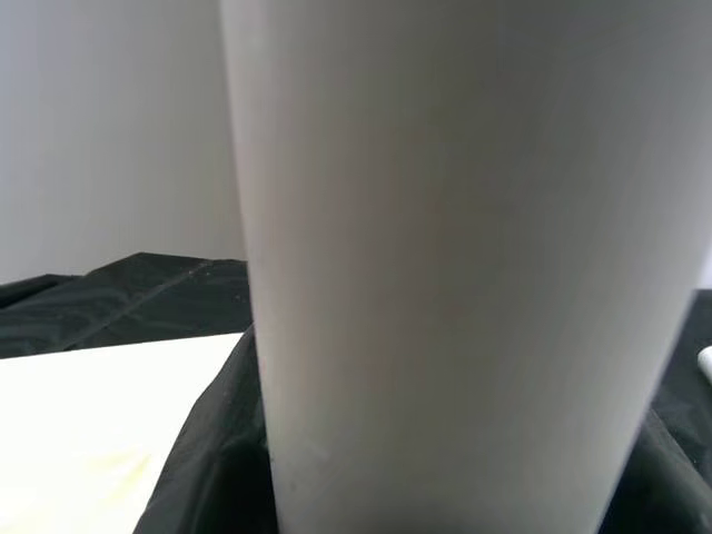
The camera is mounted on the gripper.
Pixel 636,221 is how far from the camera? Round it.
Approximately 5 centimetres.
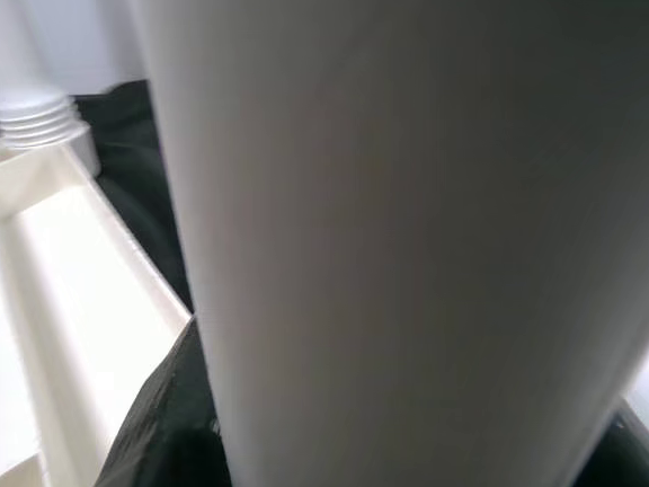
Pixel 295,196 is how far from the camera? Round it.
Approximately 5 centimetres.
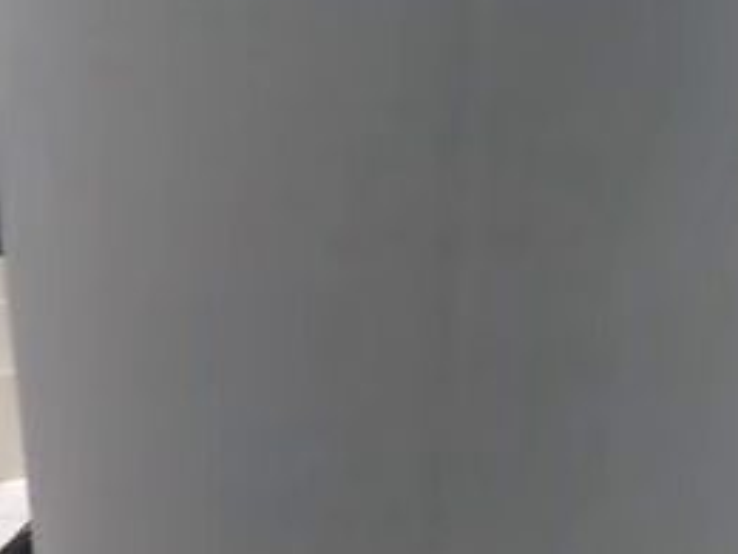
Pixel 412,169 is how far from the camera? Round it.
Approximately 5 centimetres.
